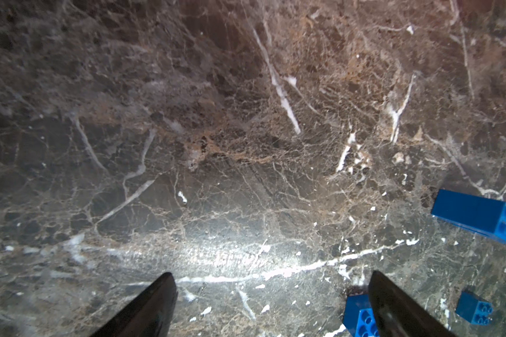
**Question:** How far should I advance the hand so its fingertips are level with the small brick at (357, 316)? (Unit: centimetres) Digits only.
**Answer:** 5.5

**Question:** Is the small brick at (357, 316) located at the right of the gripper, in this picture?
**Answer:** yes

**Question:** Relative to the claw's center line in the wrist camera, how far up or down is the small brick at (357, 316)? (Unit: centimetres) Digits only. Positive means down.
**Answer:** 12.9

